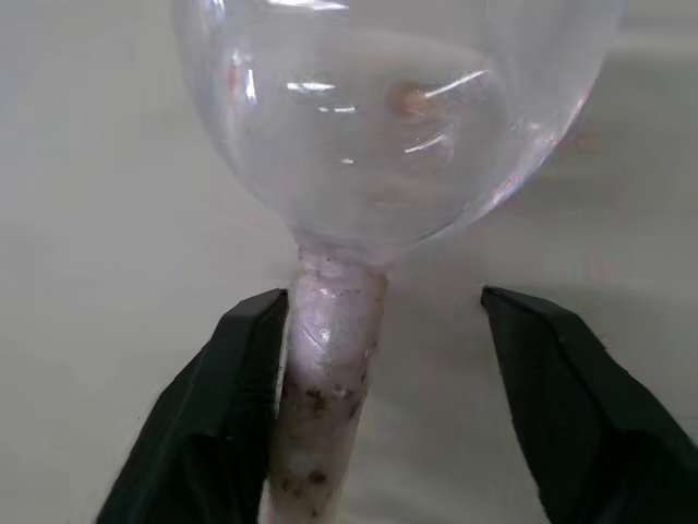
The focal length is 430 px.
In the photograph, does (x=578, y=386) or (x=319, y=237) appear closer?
(x=578, y=386)

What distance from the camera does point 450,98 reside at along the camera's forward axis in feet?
0.312

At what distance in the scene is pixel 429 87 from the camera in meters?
0.096

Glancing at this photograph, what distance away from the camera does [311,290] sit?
0.279ft

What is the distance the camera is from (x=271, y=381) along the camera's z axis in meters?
0.084

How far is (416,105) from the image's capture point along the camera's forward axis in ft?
0.317

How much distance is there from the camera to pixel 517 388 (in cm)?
8.4

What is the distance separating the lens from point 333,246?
3.62 inches

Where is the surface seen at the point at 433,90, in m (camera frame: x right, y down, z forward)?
(0.020, -0.039, 0.096)

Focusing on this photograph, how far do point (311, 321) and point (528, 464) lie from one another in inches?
1.90

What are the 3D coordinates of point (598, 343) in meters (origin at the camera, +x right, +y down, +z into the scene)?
(0.043, 0.013, 0.071)

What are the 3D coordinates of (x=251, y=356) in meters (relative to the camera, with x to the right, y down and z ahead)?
(-0.016, 0.016, 0.073)

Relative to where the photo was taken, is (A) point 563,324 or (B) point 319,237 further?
(B) point 319,237

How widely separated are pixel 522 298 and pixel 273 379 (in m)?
0.053

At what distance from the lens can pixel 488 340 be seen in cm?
9.2

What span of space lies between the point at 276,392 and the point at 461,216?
5.4 centimetres

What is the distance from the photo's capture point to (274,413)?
8.5cm

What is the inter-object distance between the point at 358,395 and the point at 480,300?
3.4 cm

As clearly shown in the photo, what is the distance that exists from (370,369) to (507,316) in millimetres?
30

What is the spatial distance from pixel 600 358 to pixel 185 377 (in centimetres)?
6.6
